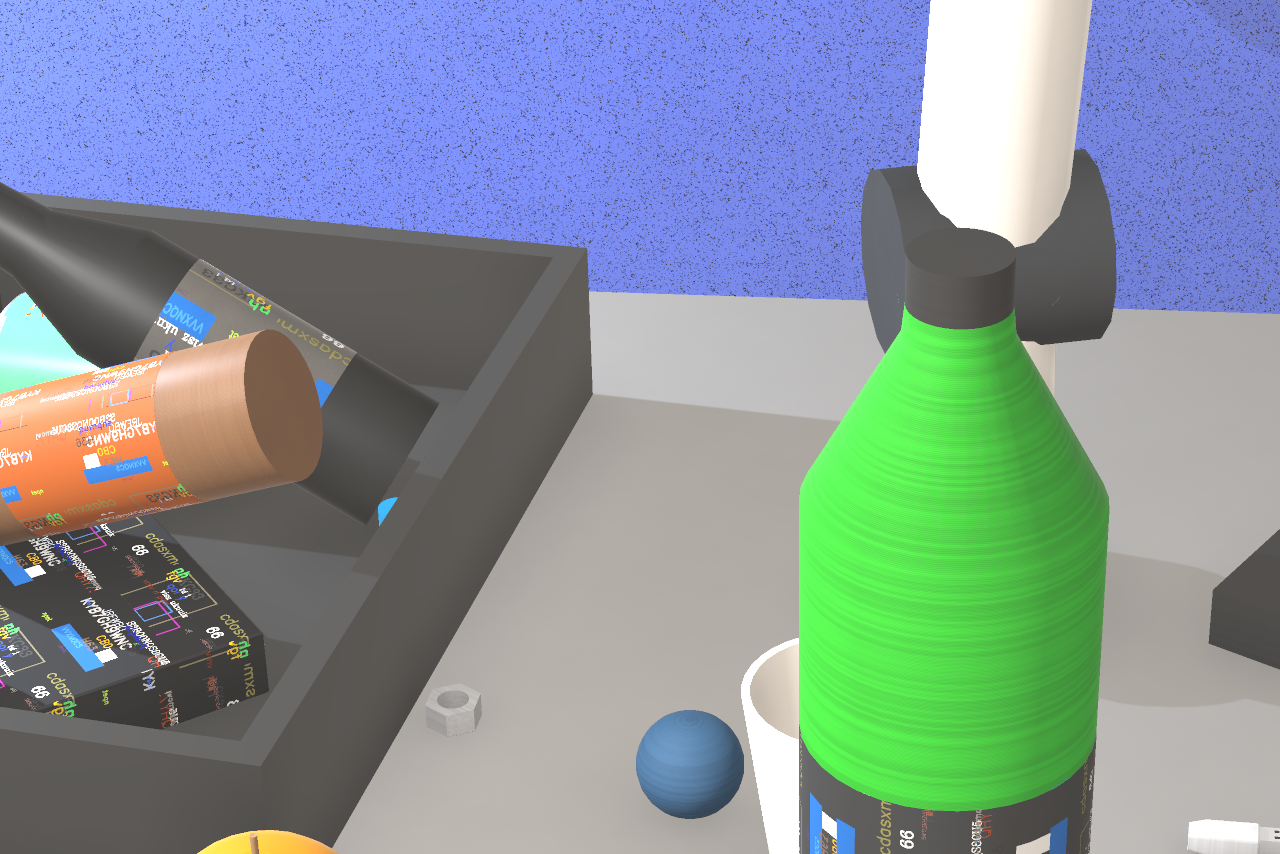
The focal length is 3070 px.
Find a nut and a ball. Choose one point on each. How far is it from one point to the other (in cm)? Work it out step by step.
Nut: pixel (453, 710), depth: about 117.4 cm
Ball: pixel (690, 764), depth: about 110.4 cm
Difference across the image: about 9.1 cm
Depth difference = 117.4 - 110.4 = 7.0 cm
Distance = sqrt(difference across the image^2 + depth difference^2) = sqrt(9.1^2 + 7.0^2) = 11.5 cm
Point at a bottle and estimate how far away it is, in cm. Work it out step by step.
Position in the image: (951, 588)
Edge pixels: (799, 541), (1107, 541)
Span in pixels = 1107 - 799 = 308 px
Real span: about 8.6 cm
Distance = focal length * real span / span in pixels = 3070 * 8.6 / 308 = 85.7 cm
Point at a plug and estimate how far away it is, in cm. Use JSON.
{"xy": [1232, 838], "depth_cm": 109.5}
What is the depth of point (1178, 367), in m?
1.415
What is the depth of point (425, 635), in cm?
120.0
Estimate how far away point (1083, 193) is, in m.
1.149
